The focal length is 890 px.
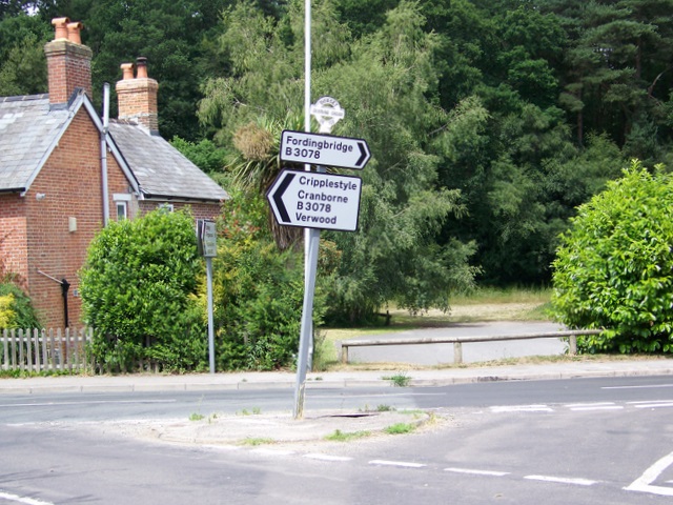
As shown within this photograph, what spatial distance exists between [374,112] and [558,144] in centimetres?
2324

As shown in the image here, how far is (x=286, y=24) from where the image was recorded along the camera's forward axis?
51.9 m

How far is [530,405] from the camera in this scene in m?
13.1

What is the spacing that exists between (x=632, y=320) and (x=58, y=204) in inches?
594

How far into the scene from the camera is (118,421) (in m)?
12.7

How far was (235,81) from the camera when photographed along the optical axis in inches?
1724

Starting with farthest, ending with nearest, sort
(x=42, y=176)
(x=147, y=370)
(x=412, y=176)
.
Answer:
(x=412, y=176), (x=42, y=176), (x=147, y=370)

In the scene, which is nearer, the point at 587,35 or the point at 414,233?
the point at 414,233

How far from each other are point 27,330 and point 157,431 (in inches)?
389

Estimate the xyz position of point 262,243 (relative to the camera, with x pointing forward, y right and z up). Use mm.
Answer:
(19484, -1624, 196)

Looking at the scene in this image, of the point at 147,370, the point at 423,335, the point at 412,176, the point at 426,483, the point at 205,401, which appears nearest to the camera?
the point at 426,483

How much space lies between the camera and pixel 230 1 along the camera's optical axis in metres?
66.2

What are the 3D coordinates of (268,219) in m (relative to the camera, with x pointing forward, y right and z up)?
(21.44, -1.63, 0.80)

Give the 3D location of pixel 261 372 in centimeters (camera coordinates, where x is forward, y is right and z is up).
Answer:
(1883, -159, -255)

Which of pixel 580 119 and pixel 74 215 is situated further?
pixel 580 119

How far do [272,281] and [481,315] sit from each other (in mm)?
27778

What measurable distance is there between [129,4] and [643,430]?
6058cm

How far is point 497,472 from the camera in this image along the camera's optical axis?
826 centimetres

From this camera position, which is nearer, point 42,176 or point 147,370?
point 147,370

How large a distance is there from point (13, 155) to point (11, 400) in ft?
31.6

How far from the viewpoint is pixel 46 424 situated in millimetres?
12656

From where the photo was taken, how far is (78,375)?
1983 cm

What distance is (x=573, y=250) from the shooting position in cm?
2033
